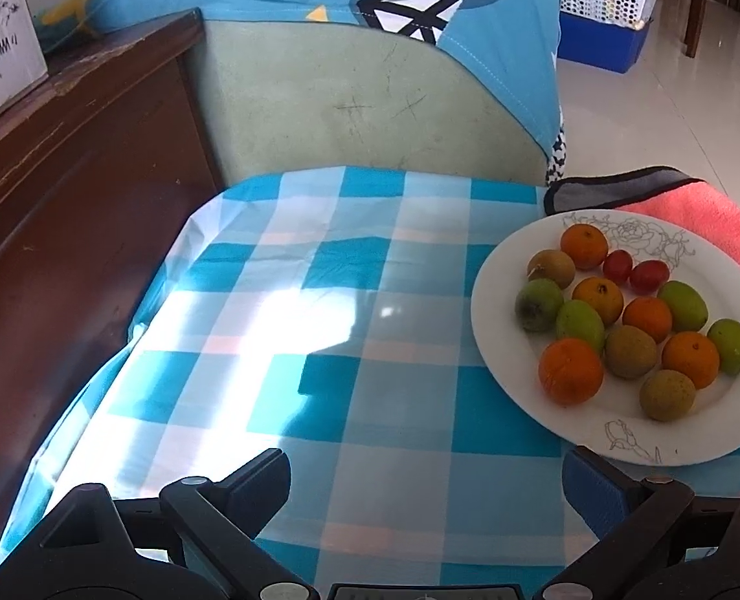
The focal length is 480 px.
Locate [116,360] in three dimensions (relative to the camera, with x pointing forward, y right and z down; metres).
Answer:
(0.302, -0.178, 0.038)

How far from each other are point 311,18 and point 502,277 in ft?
0.821

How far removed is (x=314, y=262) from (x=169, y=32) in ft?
0.726

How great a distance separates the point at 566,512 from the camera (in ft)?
0.640

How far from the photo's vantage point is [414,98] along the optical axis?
371mm

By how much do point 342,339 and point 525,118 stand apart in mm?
232

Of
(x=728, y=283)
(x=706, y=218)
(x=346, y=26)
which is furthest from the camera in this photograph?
(x=346, y=26)

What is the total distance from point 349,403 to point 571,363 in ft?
0.390

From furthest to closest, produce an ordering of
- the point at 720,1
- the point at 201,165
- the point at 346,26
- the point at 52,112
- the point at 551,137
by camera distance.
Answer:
the point at 720,1 > the point at 201,165 > the point at 551,137 > the point at 346,26 > the point at 52,112

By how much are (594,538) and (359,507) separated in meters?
0.112

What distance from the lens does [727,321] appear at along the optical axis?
220 mm

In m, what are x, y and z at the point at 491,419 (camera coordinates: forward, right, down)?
(0.239, 0.062, 0.062)

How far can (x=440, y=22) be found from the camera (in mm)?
317

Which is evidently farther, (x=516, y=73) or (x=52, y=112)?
(x=516, y=73)

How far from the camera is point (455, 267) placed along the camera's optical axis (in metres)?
0.330

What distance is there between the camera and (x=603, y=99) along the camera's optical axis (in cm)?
125.9

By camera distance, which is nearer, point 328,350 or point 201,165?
point 328,350

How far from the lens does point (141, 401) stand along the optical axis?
0.926ft

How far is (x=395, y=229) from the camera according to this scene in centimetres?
36.8

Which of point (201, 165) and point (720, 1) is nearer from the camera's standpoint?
point (201, 165)

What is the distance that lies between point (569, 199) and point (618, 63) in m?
1.472

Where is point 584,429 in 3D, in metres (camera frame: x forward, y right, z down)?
(0.211, 0.103, 0.062)

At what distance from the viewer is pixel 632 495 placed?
8.7 centimetres
